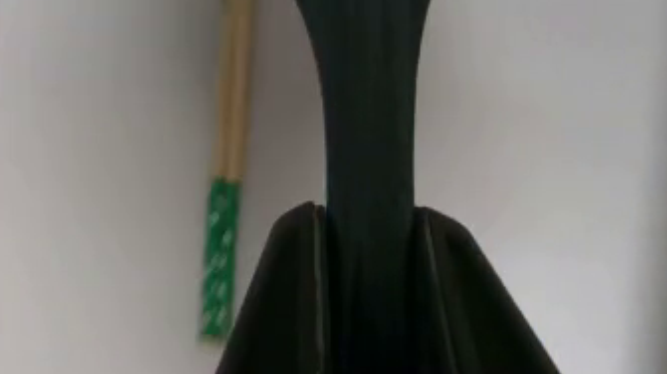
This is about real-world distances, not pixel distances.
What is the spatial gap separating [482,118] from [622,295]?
0.103 m

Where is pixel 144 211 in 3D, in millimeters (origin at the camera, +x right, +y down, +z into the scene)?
(-86, 12, 293)

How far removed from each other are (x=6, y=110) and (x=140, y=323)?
0.362 ft

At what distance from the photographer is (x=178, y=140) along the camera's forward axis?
11.59 inches

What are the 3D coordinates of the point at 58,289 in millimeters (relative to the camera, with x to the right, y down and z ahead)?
(-125, 46, 289)

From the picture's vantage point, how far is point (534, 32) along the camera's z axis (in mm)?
303

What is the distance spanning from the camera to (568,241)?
0.299 meters

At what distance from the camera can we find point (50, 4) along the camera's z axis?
0.290m

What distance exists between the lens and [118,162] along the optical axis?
293mm

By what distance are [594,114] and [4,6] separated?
26.5 cm

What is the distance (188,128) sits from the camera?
0.967ft

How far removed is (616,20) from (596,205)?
3.31 inches

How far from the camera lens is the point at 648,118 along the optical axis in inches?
11.95

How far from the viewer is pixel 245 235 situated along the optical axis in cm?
29.1

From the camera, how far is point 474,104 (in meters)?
0.301

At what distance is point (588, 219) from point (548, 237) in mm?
20

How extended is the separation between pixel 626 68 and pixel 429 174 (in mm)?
102

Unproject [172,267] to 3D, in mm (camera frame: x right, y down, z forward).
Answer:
(-74, 37, 292)
